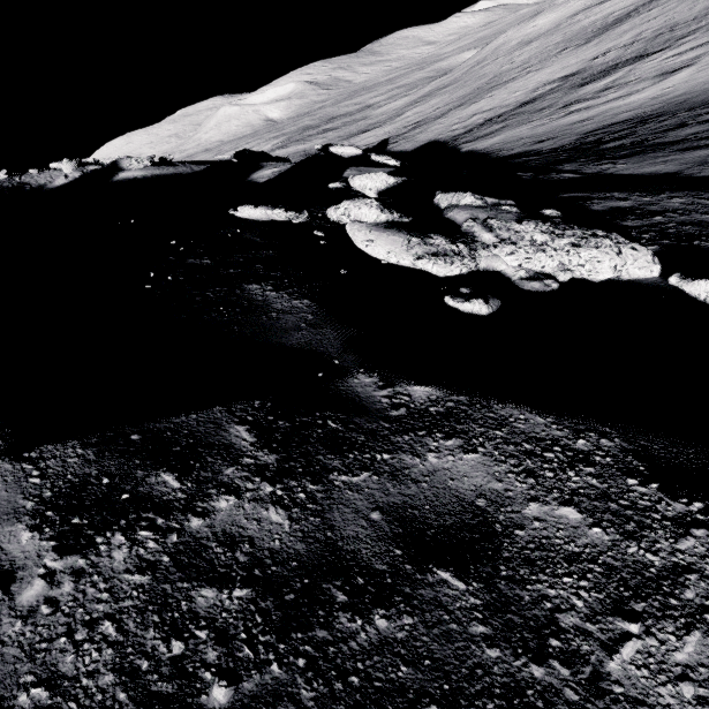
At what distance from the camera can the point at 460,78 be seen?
185 ft

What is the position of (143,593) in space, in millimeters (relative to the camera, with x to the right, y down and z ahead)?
(-827, 937, 1447)

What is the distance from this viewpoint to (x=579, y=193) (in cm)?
757

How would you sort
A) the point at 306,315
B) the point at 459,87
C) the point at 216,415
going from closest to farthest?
the point at 216,415 < the point at 306,315 < the point at 459,87

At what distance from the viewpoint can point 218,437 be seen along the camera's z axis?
209cm

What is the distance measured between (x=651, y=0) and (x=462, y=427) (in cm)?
5476

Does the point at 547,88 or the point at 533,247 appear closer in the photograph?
the point at 533,247

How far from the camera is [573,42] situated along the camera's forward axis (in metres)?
37.5

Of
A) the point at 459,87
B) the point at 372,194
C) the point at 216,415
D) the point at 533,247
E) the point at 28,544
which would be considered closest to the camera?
the point at 28,544

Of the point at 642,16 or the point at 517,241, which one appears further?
the point at 642,16

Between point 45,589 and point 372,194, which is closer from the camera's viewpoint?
point 45,589

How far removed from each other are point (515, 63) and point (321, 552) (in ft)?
191

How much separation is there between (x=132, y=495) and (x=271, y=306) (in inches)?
87.1

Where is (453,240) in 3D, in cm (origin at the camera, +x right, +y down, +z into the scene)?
(124, -142, 461)

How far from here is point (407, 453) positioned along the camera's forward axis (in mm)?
2050

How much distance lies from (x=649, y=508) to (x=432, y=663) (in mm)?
1284

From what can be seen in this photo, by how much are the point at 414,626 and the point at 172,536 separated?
3.56ft

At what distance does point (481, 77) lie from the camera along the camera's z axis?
1901 inches

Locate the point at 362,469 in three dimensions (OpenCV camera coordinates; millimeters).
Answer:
(45, 614, 1953)

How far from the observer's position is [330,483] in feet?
6.16

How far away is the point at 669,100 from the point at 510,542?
2278cm

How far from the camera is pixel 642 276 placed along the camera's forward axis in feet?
14.8

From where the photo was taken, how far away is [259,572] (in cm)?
152
